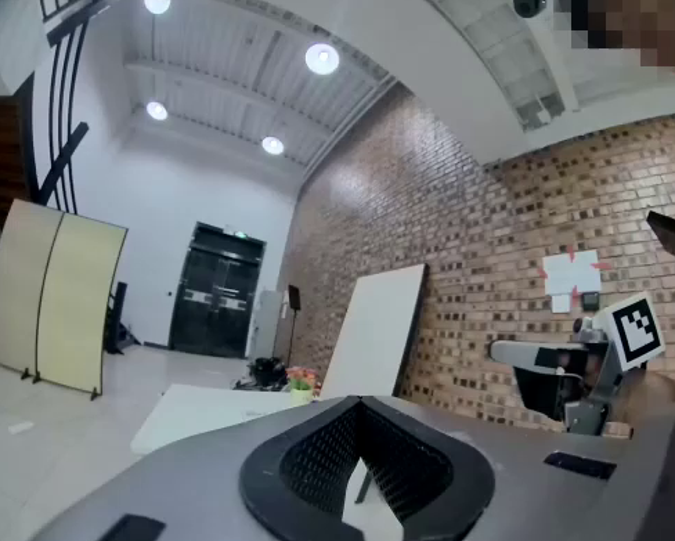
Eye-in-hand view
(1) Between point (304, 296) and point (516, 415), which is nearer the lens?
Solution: point (516, 415)
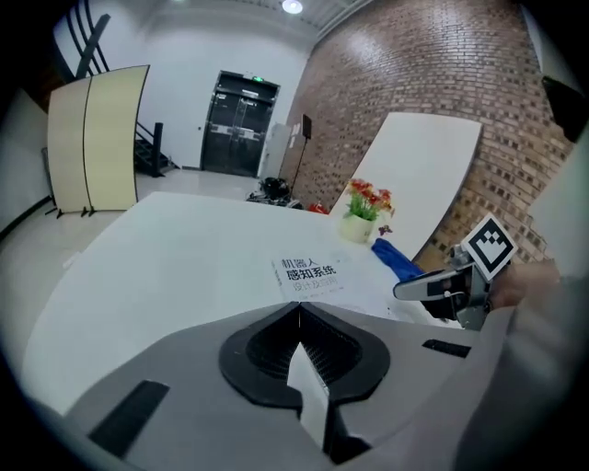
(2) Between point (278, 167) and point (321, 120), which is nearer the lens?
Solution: point (321, 120)
